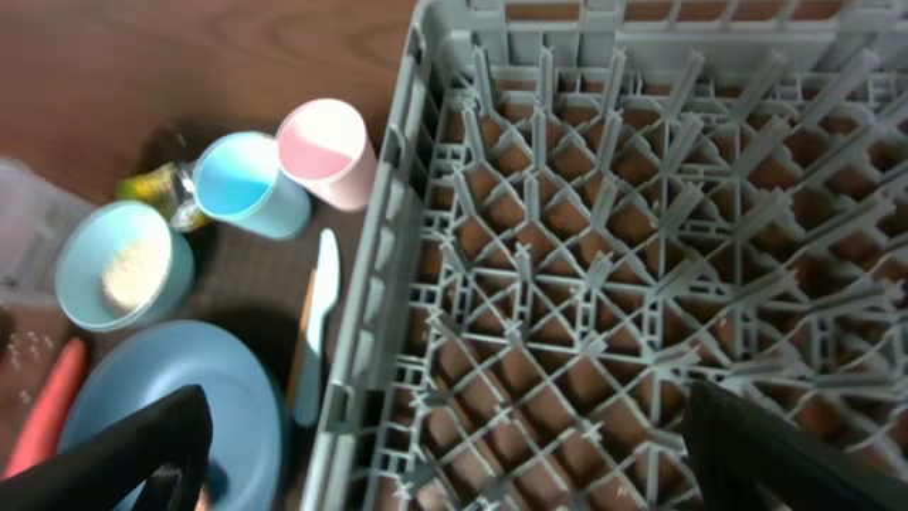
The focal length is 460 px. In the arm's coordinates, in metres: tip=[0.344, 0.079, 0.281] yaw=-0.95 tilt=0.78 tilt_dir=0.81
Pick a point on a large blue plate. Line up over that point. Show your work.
Large blue plate: at (180, 354)
Where the gripper would land: (517, 415)
Gap right in the image ≈ -0.290 m
Gap up in the image ≈ 0.049 m
Image right, in the arm's axes = (cos(yaw), sin(yaw)) = (cos(-0.95), sin(-0.95)) = (0.582, -0.813)
Image up, in the arm's axes = (-sin(yaw), cos(yaw)) = (0.813, 0.582)
Move = gap right × image right + gap up × image up = -0.290 × (0.582, -0.813) + 0.049 × (0.813, 0.582) = (-0.129, 0.264) m
New position = tip + move = (0.344, 0.079) + (-0.129, 0.264) = (0.215, 0.343) m
Length of the move = √((-0.129)² + 0.264²) = 0.294 m
Already lined up (within 0.02 m)? 0.294 ≥ 0.02, so no
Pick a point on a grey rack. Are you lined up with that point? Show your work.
Grey rack: at (634, 233)
Where the gripper would land: (517, 415)
Gap right in the image ≈ 0.102 m
Gap up in the image ≈ 0.143 m
Image right, in the arm's axes = (cos(yaw), sin(yaw)) = (cos(-0.95), sin(-0.95)) = (0.582, -0.813)
Image up, in the arm's axes = (-sin(yaw), cos(yaw)) = (0.813, 0.582)
Move = gap right × image right + gap up × image up = 0.102 × (0.582, -0.813) + 0.143 × (0.813, 0.582) = (0.176, 0.000) m
New position = tip + move = (0.344, 0.079) + (0.176, 0.000) = (0.520, 0.079) m
Length of the move = √(0.176² + 0.000²) = 0.176 m
Lined up (within 0.02 m)? 0.176 ≥ 0.02, so no
